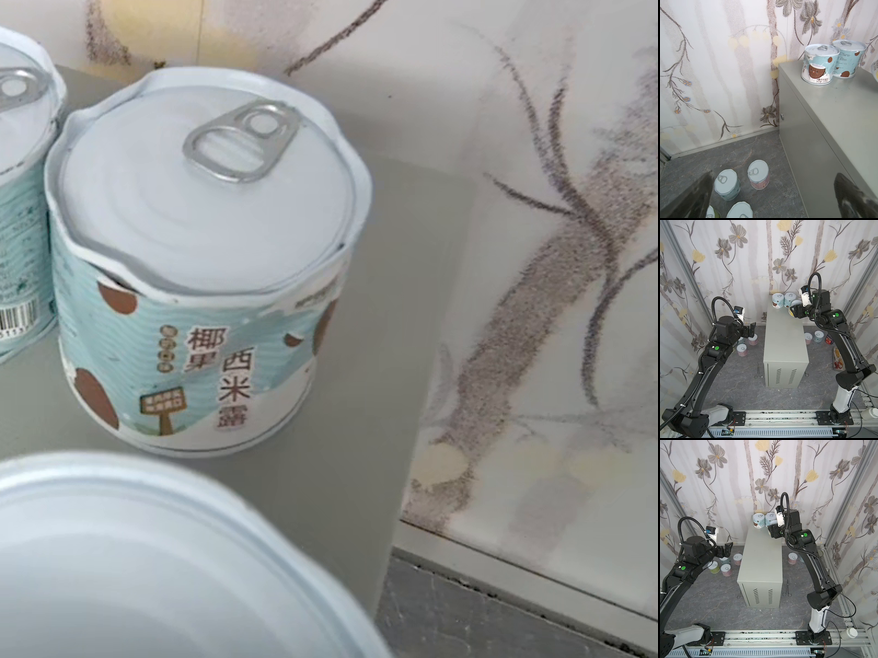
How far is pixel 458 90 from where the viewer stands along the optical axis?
396mm

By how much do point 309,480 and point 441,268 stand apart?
88 mm

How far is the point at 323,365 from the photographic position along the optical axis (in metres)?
0.227

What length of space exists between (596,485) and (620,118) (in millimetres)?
255

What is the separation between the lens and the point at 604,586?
2.070 ft

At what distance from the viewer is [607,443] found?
540 millimetres

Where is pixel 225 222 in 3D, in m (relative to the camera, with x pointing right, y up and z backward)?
(-0.023, 0.023, -0.168)

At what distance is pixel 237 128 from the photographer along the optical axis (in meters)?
0.185

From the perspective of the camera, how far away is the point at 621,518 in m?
0.583

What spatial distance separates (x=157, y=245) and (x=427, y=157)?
0.284m

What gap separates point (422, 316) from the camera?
0.809ft

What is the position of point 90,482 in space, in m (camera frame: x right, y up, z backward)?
(-0.028, -0.017, -0.085)

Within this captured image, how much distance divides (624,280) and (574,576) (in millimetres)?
261

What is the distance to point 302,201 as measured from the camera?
0.176m

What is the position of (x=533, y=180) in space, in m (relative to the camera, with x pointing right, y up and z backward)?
(0.094, 0.070, -0.425)

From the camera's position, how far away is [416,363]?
0.236 meters

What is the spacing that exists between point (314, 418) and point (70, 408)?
0.222 ft

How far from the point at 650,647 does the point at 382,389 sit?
47.2 cm
